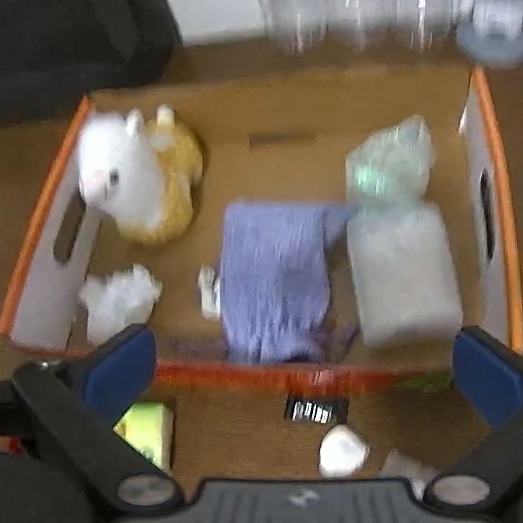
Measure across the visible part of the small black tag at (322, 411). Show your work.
Real span ≈ 4.0 cm
Opposite edges: (284, 410), (348, 412)
Span in pixels = √((348 − 284)² + (412 − 410)²) = 64 px
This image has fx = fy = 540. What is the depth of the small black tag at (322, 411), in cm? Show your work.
Depth = focal length × real span ÷ span in pixels = 540 × 4.0 ÷ 64 = 33.8 cm
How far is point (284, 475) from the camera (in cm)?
29.9
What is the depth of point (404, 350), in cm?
33.0
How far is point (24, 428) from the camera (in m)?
0.078
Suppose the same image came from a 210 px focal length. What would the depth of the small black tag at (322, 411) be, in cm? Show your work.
Depth = focal length × real span ÷ span in pixels = 210 × 4.0 ÷ 64 = 13.1 cm
